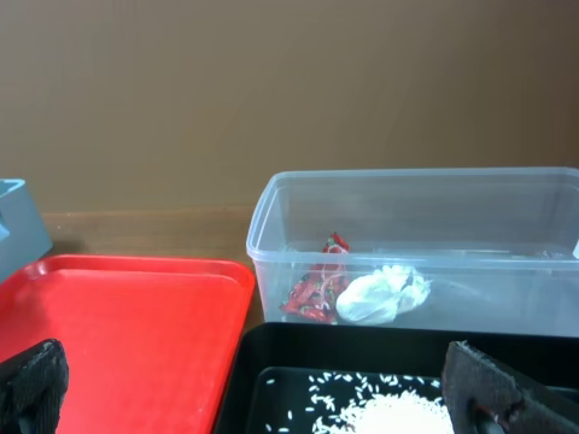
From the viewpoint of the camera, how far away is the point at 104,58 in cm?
53.9

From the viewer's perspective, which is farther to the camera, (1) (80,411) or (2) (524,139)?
(2) (524,139)

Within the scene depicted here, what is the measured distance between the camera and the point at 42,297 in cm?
42.2

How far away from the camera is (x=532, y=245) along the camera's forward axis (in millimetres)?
444

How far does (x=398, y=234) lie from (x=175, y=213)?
0.344m

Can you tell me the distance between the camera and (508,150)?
58.6 cm

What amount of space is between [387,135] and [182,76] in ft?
1.012

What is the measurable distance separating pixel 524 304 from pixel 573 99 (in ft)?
1.307

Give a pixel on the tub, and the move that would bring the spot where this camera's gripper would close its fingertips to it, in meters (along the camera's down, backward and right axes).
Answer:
[438, 198], offset (-0.055, -0.344, 0.169)

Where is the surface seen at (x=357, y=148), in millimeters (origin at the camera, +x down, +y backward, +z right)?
(-101, -591, 99)

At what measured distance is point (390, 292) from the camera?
0.981 ft

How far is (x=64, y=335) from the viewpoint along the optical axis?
0.364 metres

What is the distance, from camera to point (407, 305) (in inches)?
12.08

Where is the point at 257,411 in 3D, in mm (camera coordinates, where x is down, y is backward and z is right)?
(145, -290, -24)

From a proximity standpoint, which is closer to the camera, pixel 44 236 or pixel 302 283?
pixel 302 283

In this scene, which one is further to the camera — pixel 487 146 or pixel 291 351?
pixel 487 146

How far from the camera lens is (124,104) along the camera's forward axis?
22.36 inches

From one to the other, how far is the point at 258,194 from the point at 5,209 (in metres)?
0.350
